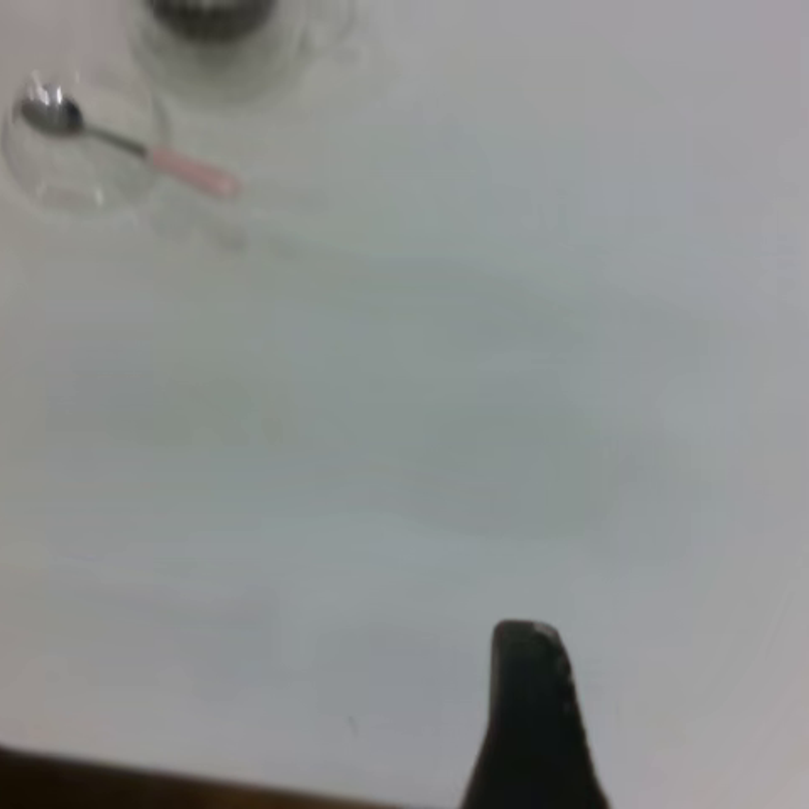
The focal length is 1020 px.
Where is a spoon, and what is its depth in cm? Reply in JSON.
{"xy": [53, 113], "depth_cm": 56.2}
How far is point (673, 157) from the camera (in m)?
0.58
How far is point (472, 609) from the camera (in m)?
0.47
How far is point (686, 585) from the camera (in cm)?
48.3
